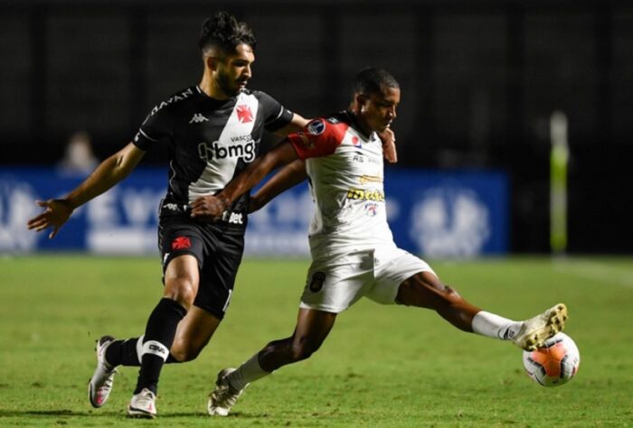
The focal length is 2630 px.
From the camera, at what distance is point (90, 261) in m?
47.5

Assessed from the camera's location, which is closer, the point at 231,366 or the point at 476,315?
the point at 476,315

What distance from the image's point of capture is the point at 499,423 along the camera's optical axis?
14.8m

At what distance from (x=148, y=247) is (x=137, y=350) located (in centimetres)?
3335

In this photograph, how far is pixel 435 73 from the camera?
5744 cm

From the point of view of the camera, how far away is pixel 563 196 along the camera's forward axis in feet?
176

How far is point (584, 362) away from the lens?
2161 cm

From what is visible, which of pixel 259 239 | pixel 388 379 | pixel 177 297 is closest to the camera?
pixel 177 297

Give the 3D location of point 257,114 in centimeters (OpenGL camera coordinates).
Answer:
(-36, 61, -1617)

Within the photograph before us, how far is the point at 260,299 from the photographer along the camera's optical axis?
1319 inches

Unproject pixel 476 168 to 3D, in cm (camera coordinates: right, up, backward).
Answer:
(333, 95, -5500)

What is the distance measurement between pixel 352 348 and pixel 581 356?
2.37m

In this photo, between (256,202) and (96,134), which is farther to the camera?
(96,134)

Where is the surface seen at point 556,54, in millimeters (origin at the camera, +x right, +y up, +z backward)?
(5275, 3506, -57844)

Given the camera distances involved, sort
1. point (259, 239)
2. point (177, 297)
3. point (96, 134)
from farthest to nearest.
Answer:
point (96, 134) > point (259, 239) > point (177, 297)

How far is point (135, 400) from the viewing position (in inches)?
571

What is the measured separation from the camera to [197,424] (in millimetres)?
14547

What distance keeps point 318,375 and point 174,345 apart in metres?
4.30

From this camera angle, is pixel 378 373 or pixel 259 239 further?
pixel 259 239

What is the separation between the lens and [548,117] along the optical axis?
56625 mm

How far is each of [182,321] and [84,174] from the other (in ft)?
110

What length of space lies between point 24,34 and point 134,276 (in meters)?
18.0

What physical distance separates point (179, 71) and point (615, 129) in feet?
31.6
